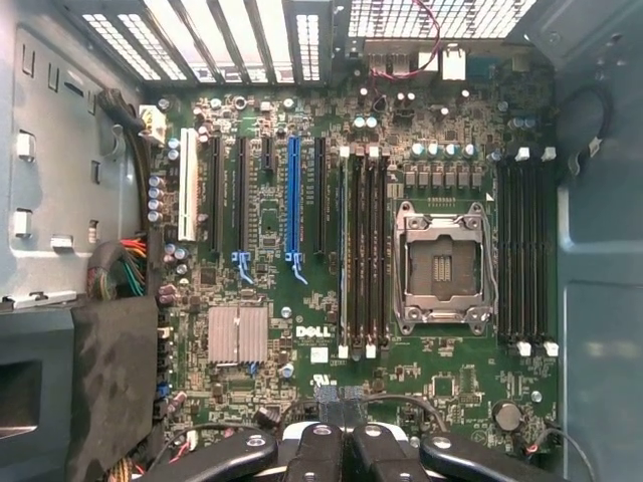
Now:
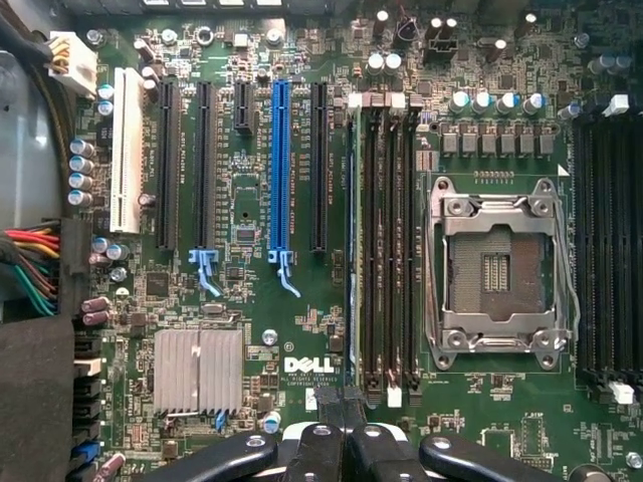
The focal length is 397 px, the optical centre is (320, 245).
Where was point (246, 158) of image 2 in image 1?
[269, 188]
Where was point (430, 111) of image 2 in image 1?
[397, 156]
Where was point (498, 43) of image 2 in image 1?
[443, 111]
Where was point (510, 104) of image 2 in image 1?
[452, 152]
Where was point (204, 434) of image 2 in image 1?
[240, 379]
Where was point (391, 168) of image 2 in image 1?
[369, 196]
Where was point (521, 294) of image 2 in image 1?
[460, 283]
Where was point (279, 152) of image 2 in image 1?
[293, 185]
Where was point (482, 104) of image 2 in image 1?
[432, 152]
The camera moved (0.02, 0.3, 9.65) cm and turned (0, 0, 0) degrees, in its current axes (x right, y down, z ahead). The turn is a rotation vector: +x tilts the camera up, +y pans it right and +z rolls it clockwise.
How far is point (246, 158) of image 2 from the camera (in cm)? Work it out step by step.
Match in image 1: (269, 188)
Lens distortion: small
Without the rotation = (269, 188) rotated by (0, 0, 0) degrees = (269, 188)
Disparity in y = 188 - 158 = 30 px
Pixels from centre = 188 - 245 = -57 px
Depth = (focal length * move down - pixels from centre * move ahead) / disparity = (397 * 0.3 - (-57) * 9.65) / 30 = (119.1 - (-550.05)) / 30 = 669.15 / 30 = 22.3 cm
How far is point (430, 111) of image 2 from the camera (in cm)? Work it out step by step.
Match in image 1: (397, 156)
Lens distortion: small
Without the rotation = (397, 156) rotated by (0, 0, 0) degrees = (397, 156)
Disparity in y = 156 - 111 = 45 px
Pixels from centre = 156 - 245 = -89 px
Depth = (focal length * move down - pixels from centre * move ahead) / disparity = (397 * 0.3 - (-89) * 9.65) / 45 = (119.1 - (-858.85)) / 45 = 977.95 / 45 = 21.7 cm
